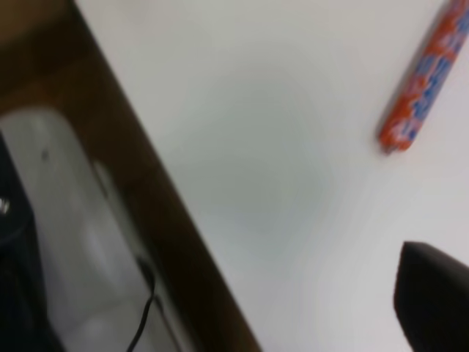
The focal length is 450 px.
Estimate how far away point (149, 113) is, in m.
0.383
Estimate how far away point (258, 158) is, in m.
0.366
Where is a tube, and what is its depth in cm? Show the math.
Location: (422, 81)
Opposite edges: (415, 69), (442, 84)
Size in the image = √((442 - 415)² + (84 - 69)²) = 31 px
True size ≈ 2.4 cm
Distance = focal length · true size / size in the image = 450 · 2.4 / 31 = 34.8 cm
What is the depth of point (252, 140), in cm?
37.1
